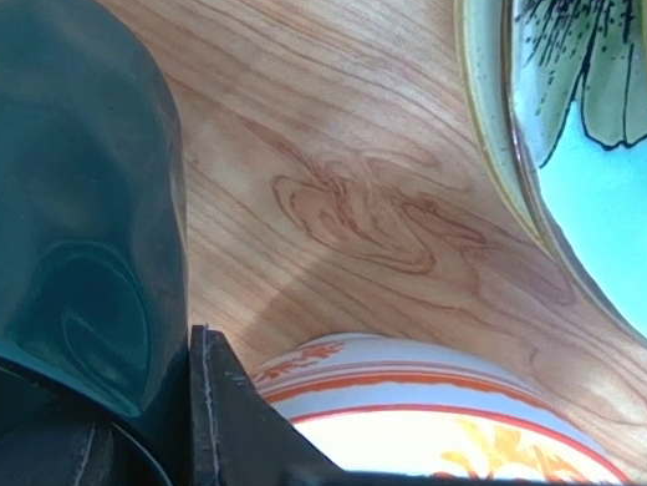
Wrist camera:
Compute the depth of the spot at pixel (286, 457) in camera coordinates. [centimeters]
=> Depth: 8.5 centimeters.
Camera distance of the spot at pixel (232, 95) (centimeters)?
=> It's roughly 17.7 centimeters from the lens.
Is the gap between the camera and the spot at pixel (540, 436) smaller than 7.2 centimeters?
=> No
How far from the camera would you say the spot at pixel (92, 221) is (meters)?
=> 0.107 meters from the camera.
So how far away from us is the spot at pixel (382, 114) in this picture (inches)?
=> Around 7.2 inches.
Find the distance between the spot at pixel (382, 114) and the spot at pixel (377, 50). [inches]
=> Around 0.6 inches, point to point.
